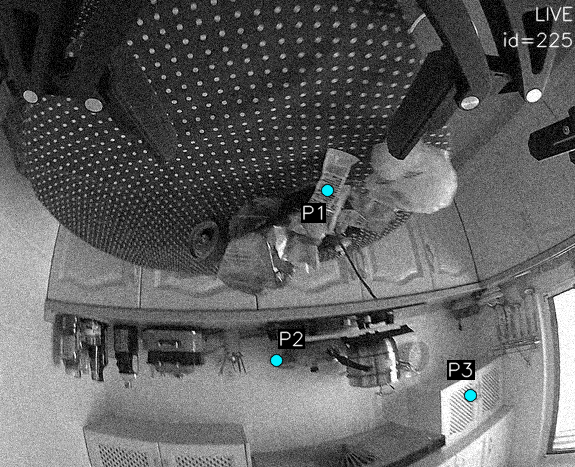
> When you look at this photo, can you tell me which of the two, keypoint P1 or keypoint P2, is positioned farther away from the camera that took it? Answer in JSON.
{"answer": "keypoint P2"}
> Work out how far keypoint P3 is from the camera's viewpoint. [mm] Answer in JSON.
{"answer_mm": 1167}
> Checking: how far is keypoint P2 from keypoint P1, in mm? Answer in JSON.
{"answer_mm": 1282}
